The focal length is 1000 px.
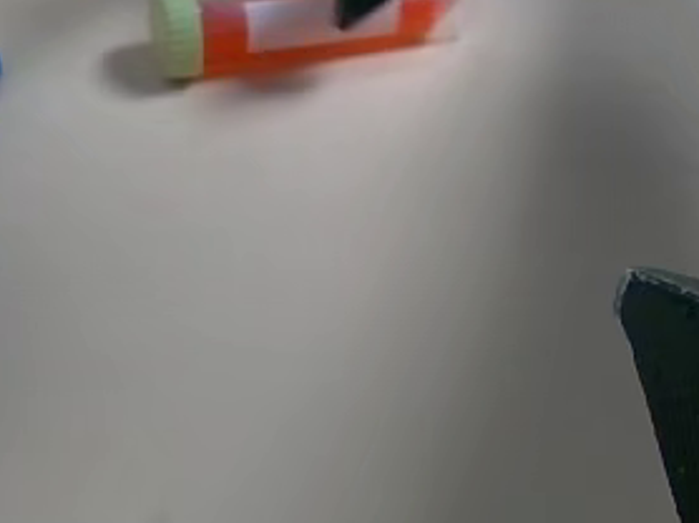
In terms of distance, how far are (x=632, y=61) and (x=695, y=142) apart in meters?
0.05

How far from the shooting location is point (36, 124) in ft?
1.04

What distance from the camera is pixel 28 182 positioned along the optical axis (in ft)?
0.96

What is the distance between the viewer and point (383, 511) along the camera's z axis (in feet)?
0.71

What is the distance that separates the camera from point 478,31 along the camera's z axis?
38.0cm

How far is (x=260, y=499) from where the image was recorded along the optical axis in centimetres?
21.6

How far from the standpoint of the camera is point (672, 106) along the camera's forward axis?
1.145ft

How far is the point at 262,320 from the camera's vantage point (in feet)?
0.84

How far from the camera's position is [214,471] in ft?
0.72

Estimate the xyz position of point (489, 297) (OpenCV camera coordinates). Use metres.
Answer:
(0.035, 0.009, 0.270)

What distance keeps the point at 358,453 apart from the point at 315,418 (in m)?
0.01

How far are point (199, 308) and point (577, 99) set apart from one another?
0.16 m

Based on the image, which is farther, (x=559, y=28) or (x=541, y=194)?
(x=559, y=28)

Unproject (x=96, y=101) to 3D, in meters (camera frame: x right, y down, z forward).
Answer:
(-0.085, -0.054, 0.328)

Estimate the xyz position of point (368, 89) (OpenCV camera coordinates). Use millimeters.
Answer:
(6, -59, 345)

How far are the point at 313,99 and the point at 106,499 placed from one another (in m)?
0.17

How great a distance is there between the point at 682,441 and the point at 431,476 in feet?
0.43

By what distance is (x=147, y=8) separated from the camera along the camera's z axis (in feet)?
1.24

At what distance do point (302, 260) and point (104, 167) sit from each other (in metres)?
0.07
